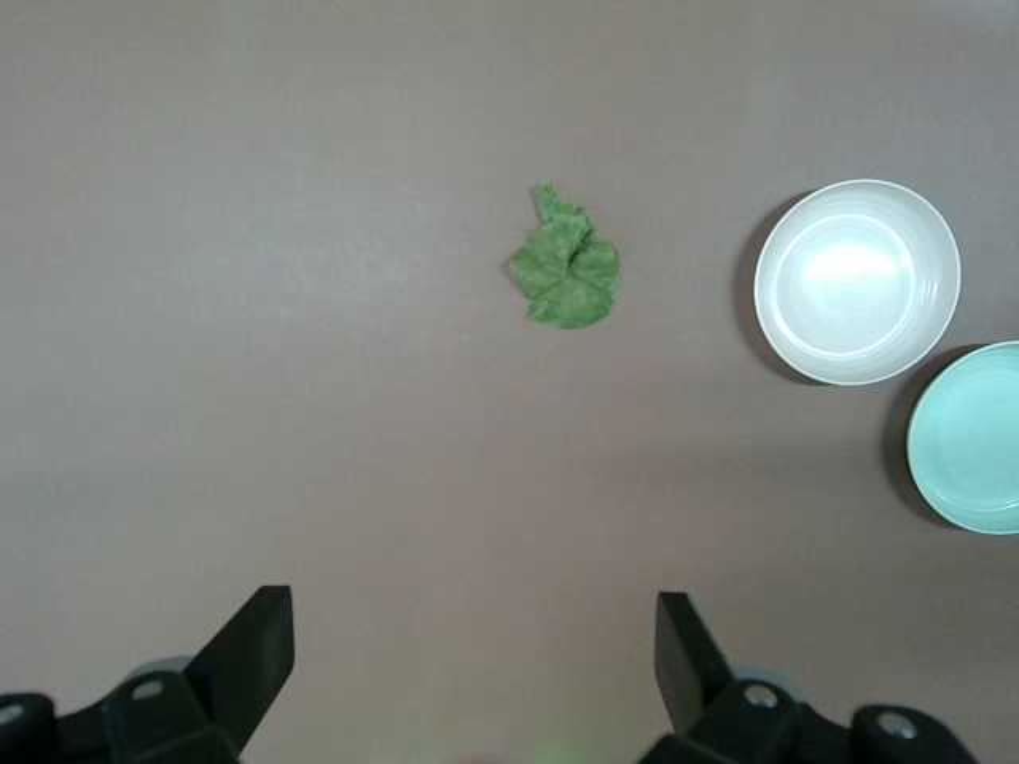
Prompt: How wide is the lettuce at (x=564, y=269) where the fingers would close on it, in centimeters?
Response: It measures about 10.4 cm.

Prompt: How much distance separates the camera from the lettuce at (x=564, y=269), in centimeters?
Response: I'd estimate 61.6 cm.

